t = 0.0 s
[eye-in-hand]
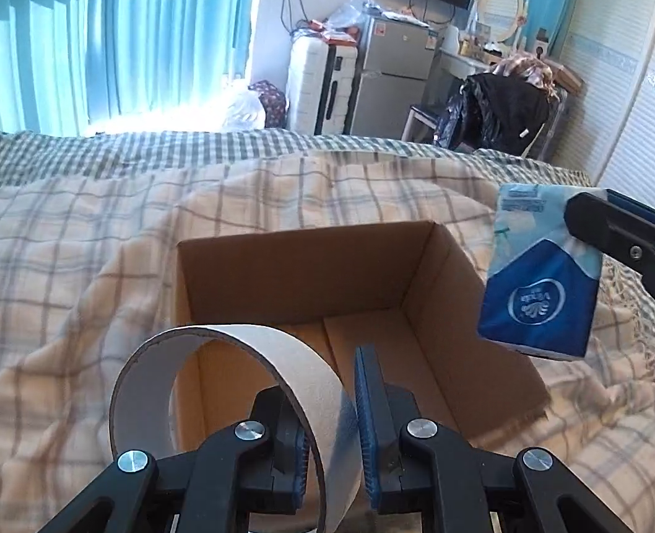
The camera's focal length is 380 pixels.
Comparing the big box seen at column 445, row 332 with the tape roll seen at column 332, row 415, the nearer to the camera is the tape roll.
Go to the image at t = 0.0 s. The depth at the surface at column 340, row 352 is 33.7 cm.
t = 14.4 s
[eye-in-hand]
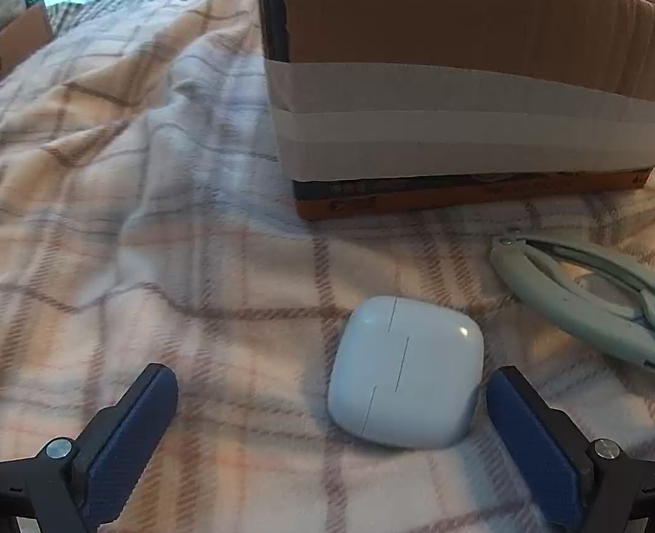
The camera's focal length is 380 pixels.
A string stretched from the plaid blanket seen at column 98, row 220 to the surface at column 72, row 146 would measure 6.1 cm.
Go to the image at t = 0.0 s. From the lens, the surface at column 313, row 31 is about 173.1 cm away.
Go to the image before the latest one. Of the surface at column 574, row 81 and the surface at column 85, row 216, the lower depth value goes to the surface at column 85, row 216.
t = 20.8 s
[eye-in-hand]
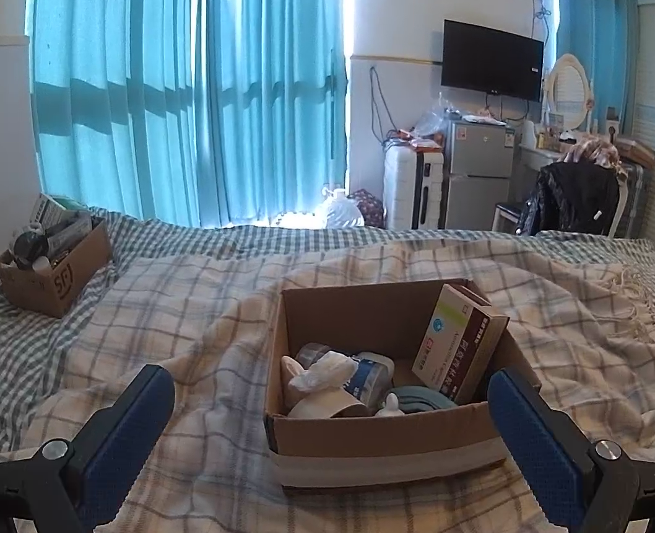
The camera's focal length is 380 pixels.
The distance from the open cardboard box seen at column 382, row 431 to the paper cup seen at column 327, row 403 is 5.6 cm.
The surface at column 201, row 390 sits 40.3 cm from the camera.
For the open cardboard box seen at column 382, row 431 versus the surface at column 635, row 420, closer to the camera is the open cardboard box seen at column 382, row 431.
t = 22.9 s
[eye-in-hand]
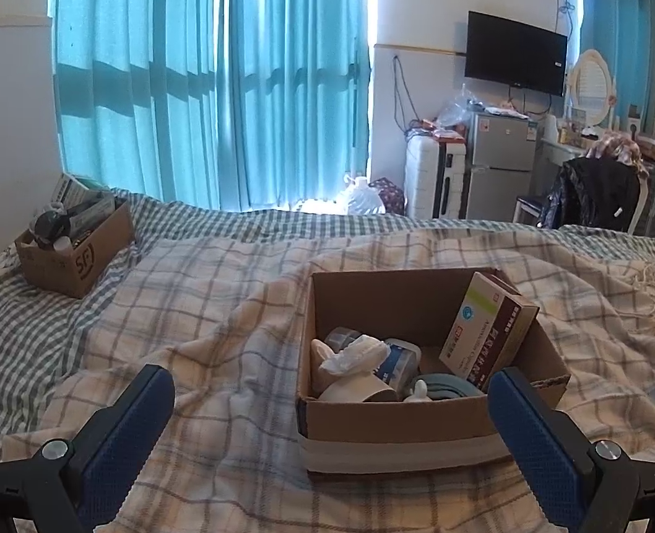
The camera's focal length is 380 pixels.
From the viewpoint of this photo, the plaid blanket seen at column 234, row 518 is 26.3 cm away.
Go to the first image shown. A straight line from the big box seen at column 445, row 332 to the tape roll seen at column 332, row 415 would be 24.8 cm long.
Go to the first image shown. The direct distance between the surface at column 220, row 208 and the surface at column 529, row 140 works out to 135.4 cm.
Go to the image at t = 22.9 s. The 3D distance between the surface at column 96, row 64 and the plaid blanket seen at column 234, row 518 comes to 123.5 cm.
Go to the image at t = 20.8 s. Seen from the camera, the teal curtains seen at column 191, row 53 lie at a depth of 187.9 cm.
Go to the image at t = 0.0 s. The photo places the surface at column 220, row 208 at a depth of 42.4 cm.
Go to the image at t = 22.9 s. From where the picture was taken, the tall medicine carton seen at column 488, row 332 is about 33.7 cm away.
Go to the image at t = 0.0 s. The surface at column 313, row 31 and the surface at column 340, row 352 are 191.4 cm apart.
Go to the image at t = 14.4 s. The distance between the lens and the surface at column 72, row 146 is 18.1 cm.
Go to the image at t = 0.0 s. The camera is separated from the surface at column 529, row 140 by 130.9 cm.
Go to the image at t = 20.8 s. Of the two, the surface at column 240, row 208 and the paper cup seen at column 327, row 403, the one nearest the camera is the paper cup seen at column 327, row 403.
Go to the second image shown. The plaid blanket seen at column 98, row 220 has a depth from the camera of 16.7 cm.
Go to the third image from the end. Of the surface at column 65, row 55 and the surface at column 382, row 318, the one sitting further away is the surface at column 65, row 55.
